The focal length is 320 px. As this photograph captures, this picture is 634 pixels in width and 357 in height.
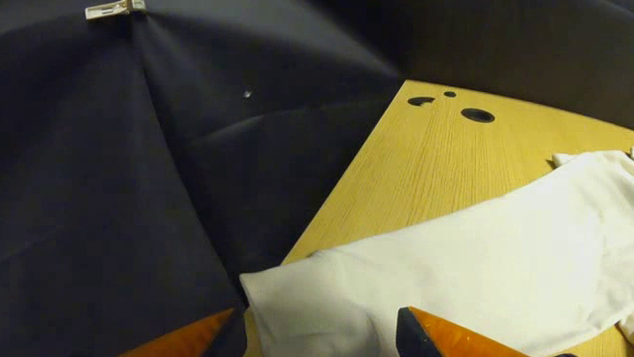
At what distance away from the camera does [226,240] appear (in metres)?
0.545

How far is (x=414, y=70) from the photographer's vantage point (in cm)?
50.4

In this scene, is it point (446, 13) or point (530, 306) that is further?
point (446, 13)

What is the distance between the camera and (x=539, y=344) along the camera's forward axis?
5.45 inches

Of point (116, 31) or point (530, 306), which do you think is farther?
point (116, 31)

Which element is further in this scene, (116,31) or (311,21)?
(311,21)

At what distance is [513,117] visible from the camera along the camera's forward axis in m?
0.412

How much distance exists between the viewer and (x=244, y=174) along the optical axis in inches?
20.49

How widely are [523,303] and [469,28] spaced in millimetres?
437

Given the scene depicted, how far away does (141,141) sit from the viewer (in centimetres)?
40.0

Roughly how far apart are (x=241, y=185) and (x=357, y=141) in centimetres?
22.4

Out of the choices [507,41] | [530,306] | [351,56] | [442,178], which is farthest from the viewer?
[351,56]

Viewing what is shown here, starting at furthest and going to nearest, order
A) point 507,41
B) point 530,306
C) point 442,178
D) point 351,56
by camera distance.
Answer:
point 351,56 → point 507,41 → point 442,178 → point 530,306

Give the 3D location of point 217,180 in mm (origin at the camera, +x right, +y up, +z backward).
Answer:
(-168, -5, -504)

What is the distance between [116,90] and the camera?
353 millimetres

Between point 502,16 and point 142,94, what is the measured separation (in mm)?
555

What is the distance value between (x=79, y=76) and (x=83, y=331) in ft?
1.323

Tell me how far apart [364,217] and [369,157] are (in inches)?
4.12

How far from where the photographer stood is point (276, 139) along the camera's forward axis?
0.519 metres

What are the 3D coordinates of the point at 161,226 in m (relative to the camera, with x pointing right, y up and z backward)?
(-0.240, -0.084, -0.431)

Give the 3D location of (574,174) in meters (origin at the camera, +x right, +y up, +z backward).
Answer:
(0.301, 0.006, -0.271)

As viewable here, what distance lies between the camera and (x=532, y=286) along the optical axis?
179 millimetres

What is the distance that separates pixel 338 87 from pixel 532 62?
1.123 ft
